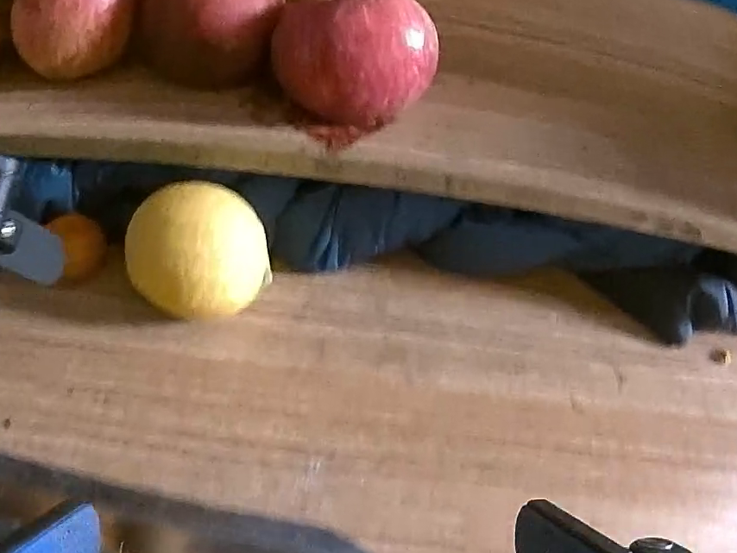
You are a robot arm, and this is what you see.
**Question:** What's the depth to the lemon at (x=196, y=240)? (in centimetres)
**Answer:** 24.5 centimetres

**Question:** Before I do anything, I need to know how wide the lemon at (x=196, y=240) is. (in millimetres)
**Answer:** 59 millimetres

